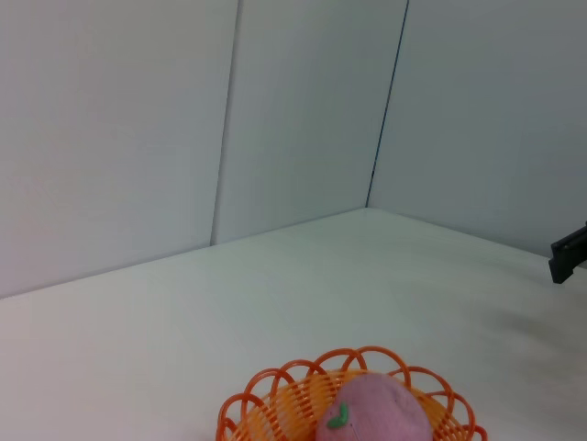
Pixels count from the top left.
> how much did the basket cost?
i can't tell the price of the basket from a photo.
> What's the camera's distance to the peach at pixel 376,414? Tell me briefly.
Around 29.6 centimeters.
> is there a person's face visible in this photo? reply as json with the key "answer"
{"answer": "no"}
> How far apart, point to point, are the peach at pixel 376,414 and the basket at pixel 276,390? Tell me briefly.
Close to 6.1 centimeters.
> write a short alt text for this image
a pink, round fruit-like object with a bit of green sits in an orange basket on a white surface.
> What's the as-the-crow-flies distance from the spot at pixel 420,111 to the spot at pixel 304,389? Answer in a sentence.
I'd say 67.6 centimeters.
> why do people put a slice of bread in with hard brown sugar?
the sugar soaks up moisture from the bread and goes soft again.
